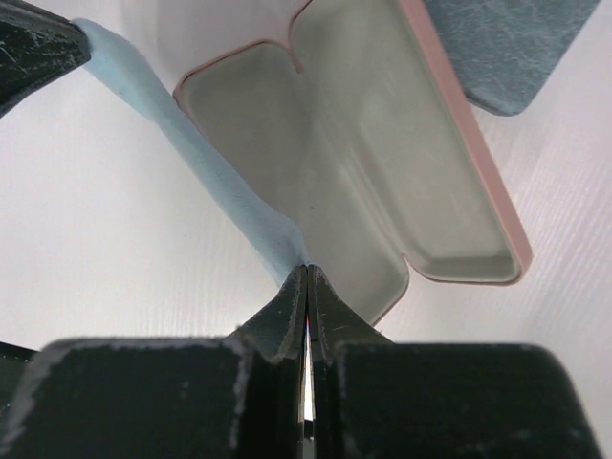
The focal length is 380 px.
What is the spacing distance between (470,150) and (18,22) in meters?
0.17

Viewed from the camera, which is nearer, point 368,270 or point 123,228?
point 368,270

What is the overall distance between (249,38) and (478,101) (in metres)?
0.12

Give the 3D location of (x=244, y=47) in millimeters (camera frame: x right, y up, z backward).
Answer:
(-32, 96, -201)

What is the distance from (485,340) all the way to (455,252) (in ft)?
0.28

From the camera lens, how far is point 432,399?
0.091ft

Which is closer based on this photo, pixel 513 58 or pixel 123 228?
pixel 513 58

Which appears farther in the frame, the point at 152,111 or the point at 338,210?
the point at 338,210

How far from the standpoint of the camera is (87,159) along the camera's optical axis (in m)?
0.24

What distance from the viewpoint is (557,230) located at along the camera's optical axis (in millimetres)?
215

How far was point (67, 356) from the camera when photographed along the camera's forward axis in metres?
0.03

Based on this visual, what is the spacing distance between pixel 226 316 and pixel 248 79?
16.2 centimetres

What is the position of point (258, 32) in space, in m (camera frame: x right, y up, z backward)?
(-0.024, 0.103, -0.198)

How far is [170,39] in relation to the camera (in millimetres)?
204

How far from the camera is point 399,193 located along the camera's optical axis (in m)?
0.21

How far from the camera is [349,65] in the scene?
0.600 ft

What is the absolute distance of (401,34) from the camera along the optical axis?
6.05 inches
